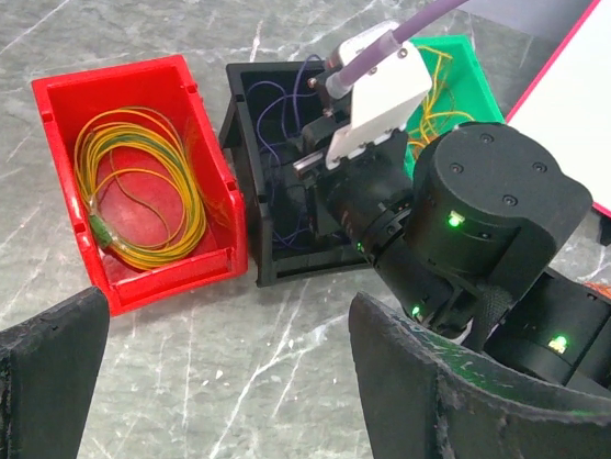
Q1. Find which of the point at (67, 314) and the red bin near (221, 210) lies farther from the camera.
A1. The red bin near (221, 210)

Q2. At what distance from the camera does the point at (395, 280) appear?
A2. Approx. 30.0 centimeters

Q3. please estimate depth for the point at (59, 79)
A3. Approx. 33.7 centimeters

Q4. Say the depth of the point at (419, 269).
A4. Approx. 28.8 centimeters

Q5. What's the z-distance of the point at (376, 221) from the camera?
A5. Approx. 30.6 centimeters

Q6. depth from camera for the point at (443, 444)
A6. Approx. 8.2 centimeters

